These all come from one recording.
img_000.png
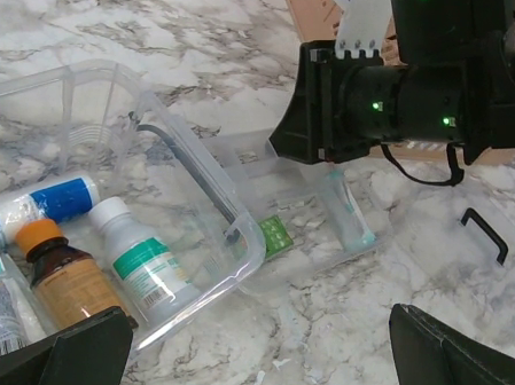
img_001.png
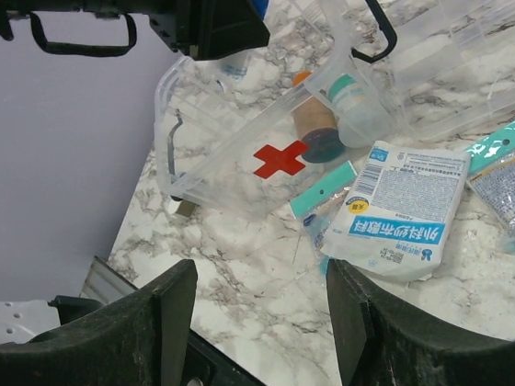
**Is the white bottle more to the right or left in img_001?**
right

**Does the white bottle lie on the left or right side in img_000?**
left

